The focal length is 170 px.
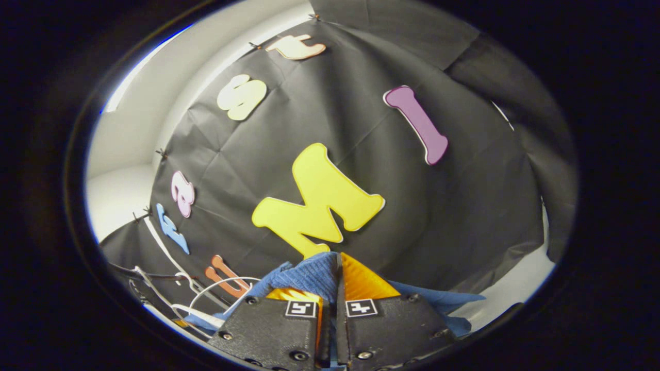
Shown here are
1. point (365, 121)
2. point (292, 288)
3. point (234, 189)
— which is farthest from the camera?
point (234, 189)

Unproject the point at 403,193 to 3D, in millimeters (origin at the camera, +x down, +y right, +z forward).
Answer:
(13, 208, 436)

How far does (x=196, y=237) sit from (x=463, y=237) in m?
1.134

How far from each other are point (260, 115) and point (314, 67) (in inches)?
10.75

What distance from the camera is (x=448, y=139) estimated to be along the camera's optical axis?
414 millimetres

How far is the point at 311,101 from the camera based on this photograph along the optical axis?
1.453 ft

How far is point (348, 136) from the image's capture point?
0.438 metres

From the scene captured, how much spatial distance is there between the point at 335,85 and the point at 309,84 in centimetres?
8.9

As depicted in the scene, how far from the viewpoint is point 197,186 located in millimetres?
518

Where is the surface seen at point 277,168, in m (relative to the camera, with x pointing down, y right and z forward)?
(-0.069, -0.156, 0.467)

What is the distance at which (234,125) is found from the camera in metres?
0.483

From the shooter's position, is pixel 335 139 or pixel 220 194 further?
pixel 220 194

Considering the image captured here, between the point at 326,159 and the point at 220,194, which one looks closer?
the point at 326,159

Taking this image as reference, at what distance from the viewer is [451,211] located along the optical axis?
0.452m

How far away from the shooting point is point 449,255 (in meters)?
0.486

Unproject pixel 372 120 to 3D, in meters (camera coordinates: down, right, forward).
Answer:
(-0.226, 0.121, 0.427)

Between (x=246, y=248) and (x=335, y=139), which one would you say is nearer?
(x=335, y=139)

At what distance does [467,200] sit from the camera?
44.1 cm

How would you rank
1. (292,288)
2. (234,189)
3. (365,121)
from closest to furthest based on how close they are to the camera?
(292,288)
(365,121)
(234,189)

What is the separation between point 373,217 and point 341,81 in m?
0.492

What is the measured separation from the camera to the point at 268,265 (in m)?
0.510

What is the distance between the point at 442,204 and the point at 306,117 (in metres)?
0.532

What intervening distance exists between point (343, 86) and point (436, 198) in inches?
19.62
